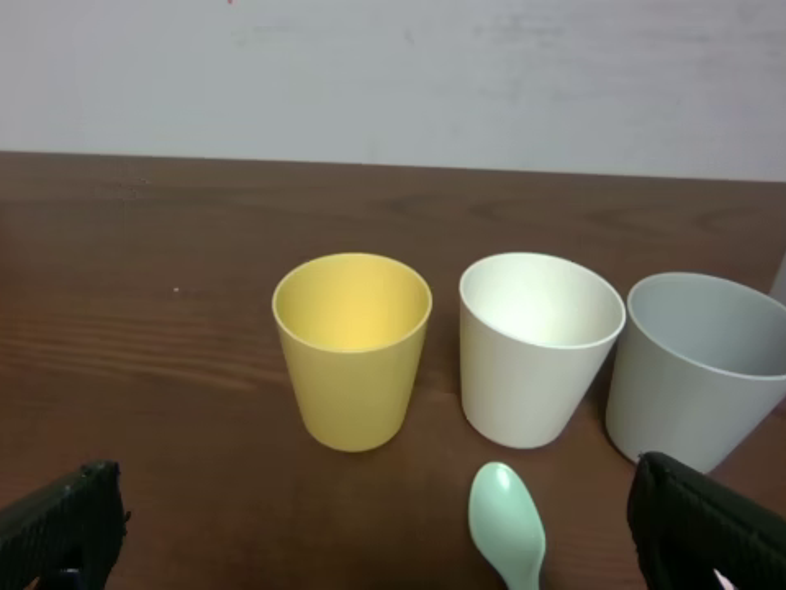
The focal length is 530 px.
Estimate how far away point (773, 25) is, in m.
0.472
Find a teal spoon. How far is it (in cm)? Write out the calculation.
Pixel: (505, 523)
Edges: (475, 542), (537, 515)
Apparent span = √((537 − 475)² + (542 − 515)²) = 68 px
True span ≈ 3.2 cm
Depth = focal length × true span / apparent span = 530 × 3.2 / 68 = 24.9 cm
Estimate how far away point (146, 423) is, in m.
0.297
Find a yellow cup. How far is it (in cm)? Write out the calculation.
Pixel: (352, 297)
Edges: (320, 442), (363, 255)
Apparent span = √((363 − 320)² + (442 − 255)²) = 192 px
True span ≈ 10.1 cm
Depth = focal length × true span / apparent span = 530 × 10.1 / 192 = 27.9 cm
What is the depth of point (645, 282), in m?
0.264
